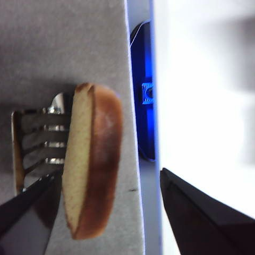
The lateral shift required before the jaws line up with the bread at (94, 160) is 0.4 in to the left.
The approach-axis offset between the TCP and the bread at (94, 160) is 0.4 in.
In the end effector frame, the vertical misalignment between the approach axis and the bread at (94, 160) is 0.2 in up.
